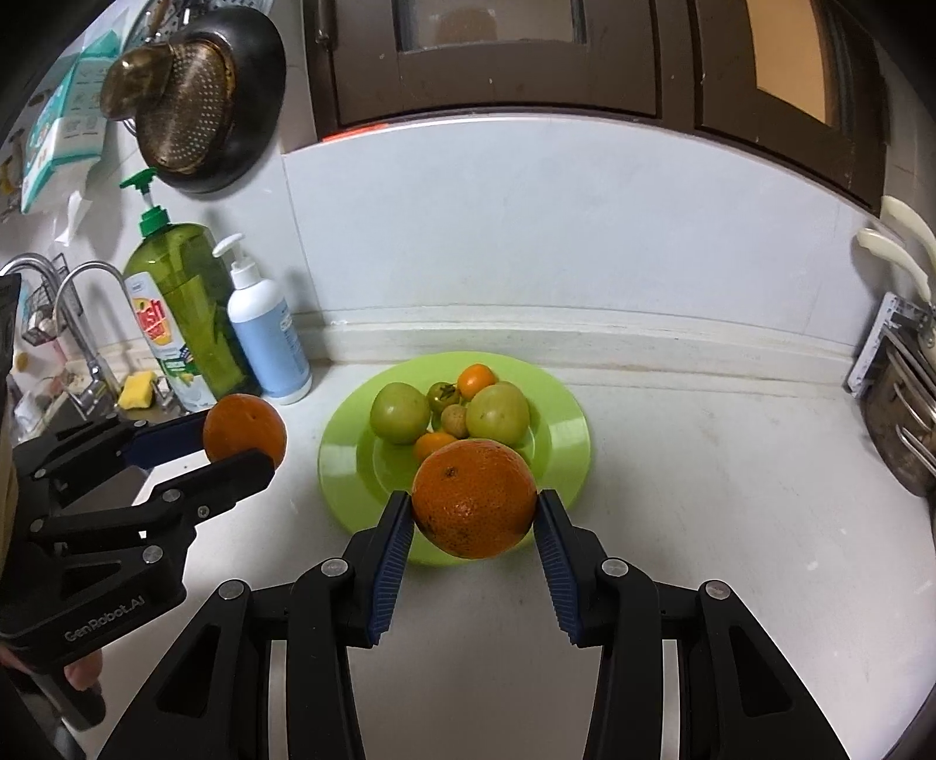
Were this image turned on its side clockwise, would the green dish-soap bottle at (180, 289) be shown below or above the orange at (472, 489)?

above

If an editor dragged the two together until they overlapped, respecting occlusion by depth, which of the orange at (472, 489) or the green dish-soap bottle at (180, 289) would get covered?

the green dish-soap bottle

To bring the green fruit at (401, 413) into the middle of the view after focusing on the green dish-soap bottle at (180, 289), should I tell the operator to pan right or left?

right

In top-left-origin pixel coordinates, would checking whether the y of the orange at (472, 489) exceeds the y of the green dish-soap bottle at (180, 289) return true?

yes

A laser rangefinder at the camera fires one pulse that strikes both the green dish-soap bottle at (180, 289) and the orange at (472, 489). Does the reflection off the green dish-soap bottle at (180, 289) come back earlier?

no

